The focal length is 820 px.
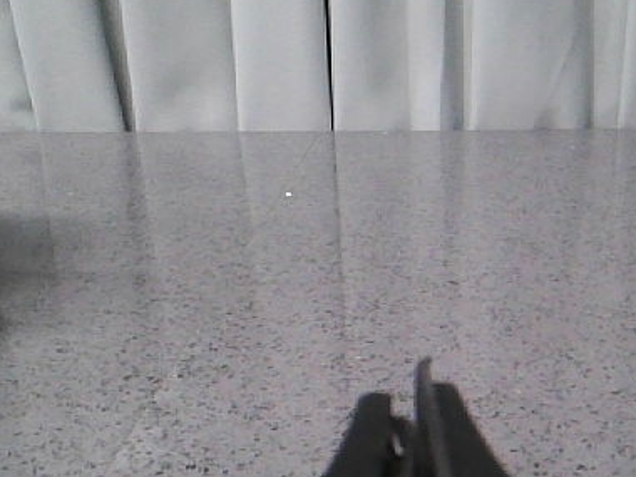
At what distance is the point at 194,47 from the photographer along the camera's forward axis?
0.78 m

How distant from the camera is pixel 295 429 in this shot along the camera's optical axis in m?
0.32

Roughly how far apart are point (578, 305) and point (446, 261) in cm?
8.8

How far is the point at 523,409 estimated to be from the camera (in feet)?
1.04

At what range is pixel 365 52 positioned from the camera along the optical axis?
0.75 metres

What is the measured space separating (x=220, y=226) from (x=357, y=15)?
11.55 inches

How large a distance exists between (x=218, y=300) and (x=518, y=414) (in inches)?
7.04

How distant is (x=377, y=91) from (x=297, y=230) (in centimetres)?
28.1

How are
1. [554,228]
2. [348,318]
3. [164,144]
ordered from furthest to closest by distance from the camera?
[164,144] → [554,228] → [348,318]

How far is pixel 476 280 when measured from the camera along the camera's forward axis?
0.44m

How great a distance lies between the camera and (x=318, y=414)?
324mm

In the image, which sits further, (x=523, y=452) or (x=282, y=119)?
(x=282, y=119)

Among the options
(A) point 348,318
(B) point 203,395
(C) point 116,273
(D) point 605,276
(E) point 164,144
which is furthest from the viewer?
(E) point 164,144

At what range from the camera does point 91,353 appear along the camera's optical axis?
38.6 centimetres

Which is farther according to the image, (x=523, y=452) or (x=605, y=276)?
(x=605, y=276)

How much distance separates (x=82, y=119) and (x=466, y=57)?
369mm

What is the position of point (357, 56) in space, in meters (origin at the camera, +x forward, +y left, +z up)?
(0.755, -0.036, 0.168)

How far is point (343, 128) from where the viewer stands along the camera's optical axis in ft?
2.57

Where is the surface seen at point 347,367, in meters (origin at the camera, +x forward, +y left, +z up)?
(0.358, -0.013, -0.056)

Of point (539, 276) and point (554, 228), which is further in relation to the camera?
point (554, 228)

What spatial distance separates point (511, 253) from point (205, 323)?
180mm

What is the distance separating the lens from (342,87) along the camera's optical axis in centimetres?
76.8

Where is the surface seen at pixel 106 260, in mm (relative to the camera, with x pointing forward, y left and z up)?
(497, 123, -13)
